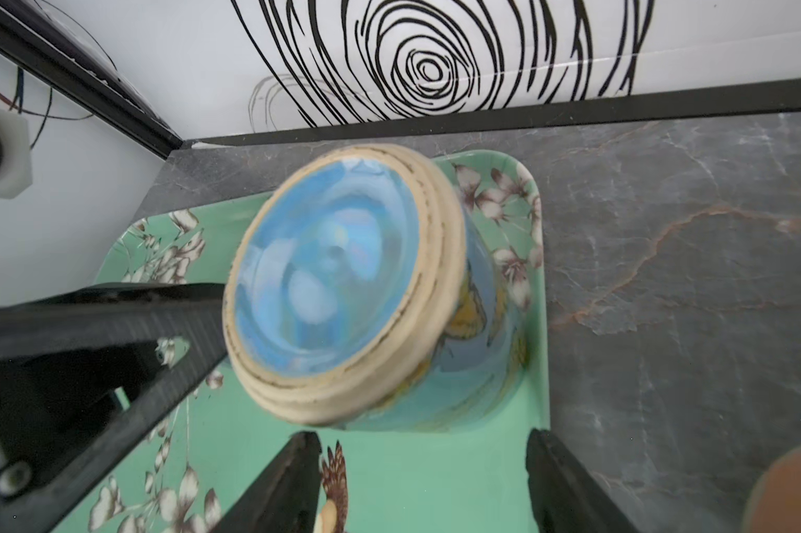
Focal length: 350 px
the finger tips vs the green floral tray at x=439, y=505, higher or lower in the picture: higher
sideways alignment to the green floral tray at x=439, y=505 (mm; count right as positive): 9
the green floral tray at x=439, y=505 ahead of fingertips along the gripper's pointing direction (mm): 36
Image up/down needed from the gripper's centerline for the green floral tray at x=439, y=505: down
